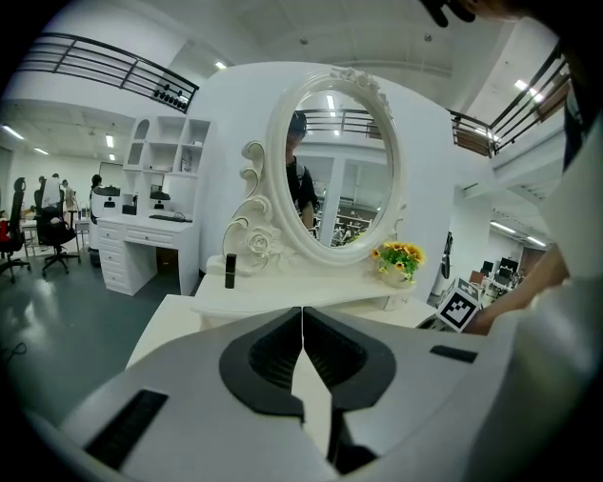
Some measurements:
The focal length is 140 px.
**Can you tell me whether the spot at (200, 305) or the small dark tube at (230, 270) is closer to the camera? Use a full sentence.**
In the comparison between the spot at (200, 305) and the small dark tube at (230, 270), the closer to the camera is the spot at (200, 305).

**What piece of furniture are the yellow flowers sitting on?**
A white dressing table

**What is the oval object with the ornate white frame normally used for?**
Looking at your reflection

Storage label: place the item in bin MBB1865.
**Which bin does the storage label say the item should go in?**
The item should go in bin MBB1865.

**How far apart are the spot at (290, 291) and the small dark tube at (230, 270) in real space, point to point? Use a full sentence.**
The straight-line distance between the spot at (290, 291) and the small dark tube at (230, 270) is 15 cm.

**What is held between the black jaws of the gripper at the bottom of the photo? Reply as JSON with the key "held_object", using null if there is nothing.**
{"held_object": null}

